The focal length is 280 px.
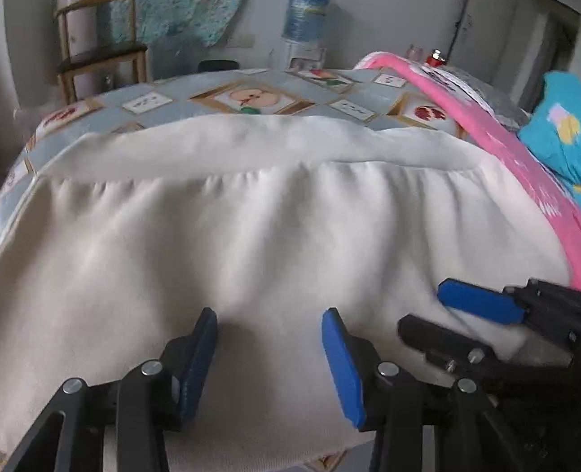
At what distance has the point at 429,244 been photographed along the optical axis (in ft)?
0.578

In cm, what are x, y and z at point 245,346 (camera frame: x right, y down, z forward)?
(-1.9, 4.8, 11.3)

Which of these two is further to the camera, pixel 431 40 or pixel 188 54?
pixel 431 40

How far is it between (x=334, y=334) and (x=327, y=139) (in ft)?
0.532

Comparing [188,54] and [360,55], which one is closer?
[188,54]

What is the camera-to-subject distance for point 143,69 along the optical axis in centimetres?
89.3

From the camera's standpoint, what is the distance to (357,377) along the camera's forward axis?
75 mm

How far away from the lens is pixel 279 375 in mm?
109

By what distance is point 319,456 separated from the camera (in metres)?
0.086

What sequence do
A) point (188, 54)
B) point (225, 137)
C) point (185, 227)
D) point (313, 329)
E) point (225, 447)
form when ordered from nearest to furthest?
point (225, 447)
point (313, 329)
point (185, 227)
point (225, 137)
point (188, 54)

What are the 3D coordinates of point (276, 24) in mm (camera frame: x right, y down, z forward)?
(-54, -1375, 1403)

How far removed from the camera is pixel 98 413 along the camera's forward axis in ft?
0.180

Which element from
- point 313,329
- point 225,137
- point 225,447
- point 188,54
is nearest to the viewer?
point 225,447

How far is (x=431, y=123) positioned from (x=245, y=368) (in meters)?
0.442

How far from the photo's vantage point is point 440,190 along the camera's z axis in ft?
0.700

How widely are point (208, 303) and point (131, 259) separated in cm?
4.6

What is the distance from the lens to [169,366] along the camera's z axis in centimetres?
7.6

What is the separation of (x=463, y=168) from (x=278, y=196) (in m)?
0.238

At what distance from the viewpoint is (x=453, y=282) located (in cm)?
15.0

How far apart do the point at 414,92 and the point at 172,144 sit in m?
0.474

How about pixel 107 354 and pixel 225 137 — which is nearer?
pixel 107 354

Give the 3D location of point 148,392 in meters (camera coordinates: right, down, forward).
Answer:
(-0.039, 0.044, 0.061)

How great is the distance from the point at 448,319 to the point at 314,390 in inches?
3.82
